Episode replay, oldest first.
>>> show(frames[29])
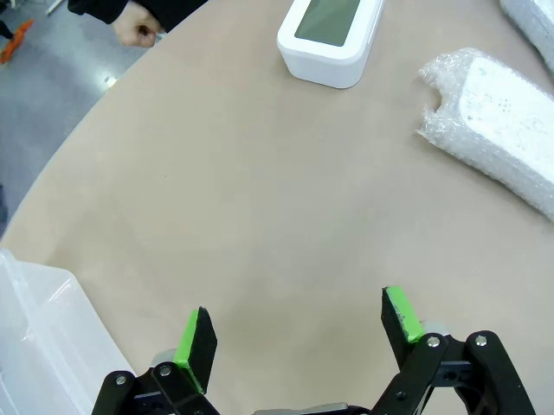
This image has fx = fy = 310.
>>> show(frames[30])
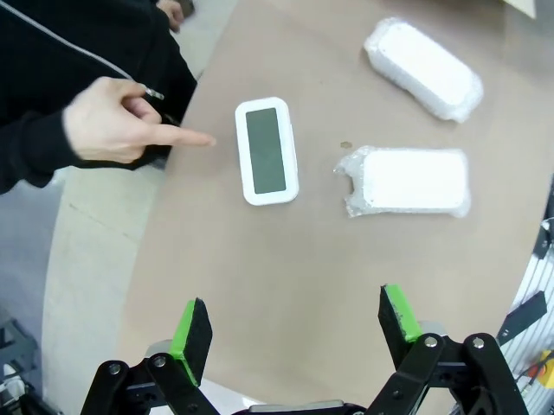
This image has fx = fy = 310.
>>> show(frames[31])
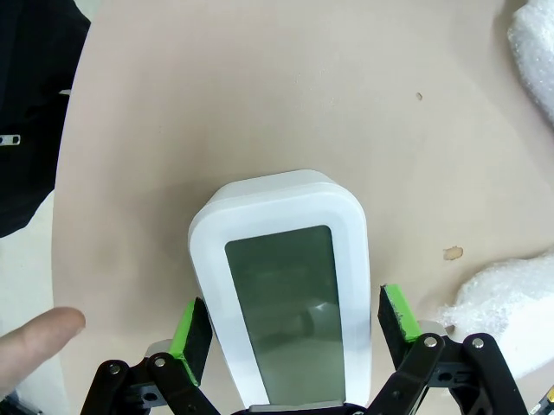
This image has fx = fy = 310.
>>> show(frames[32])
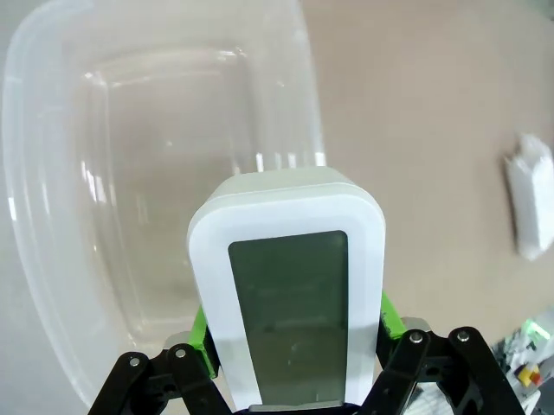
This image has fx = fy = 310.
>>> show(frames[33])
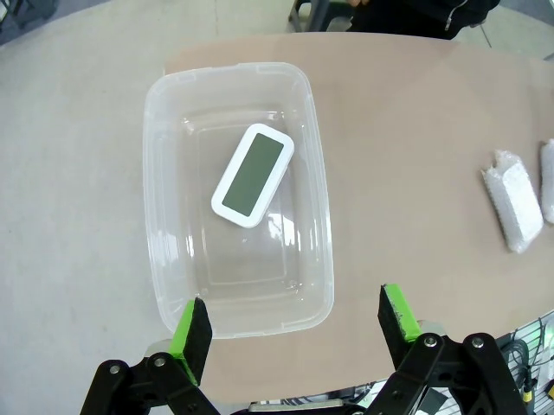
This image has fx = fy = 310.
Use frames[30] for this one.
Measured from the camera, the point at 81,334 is 1503 mm away.
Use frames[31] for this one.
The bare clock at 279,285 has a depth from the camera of 121 mm.
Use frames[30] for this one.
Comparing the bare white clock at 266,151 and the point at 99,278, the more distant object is the point at 99,278.
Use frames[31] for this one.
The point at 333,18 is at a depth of 132 mm.
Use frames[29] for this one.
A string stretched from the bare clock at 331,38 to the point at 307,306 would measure 212 mm.
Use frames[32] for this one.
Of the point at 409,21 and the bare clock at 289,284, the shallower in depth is the bare clock at 289,284.
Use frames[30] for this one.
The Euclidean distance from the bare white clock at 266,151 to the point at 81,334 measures 1790 mm.
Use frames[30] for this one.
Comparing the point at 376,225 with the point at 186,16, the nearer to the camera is the point at 376,225.
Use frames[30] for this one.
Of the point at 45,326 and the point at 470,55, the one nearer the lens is the point at 470,55.
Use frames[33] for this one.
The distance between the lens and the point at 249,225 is 408 mm.
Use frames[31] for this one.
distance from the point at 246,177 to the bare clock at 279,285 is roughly 59 mm
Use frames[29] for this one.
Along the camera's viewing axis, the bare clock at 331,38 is 215 mm out.
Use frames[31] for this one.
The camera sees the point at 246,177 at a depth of 154 mm.
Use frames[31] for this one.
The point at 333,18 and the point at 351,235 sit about 105 mm from each other.
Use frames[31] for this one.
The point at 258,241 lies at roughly 115 mm from the camera.
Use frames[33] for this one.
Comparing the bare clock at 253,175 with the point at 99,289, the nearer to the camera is the bare clock at 253,175.
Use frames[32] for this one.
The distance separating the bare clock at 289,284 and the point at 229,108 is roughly 216 mm.
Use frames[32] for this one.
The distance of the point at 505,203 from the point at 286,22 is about 385 mm.
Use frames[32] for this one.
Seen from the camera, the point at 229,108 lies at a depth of 279 mm.
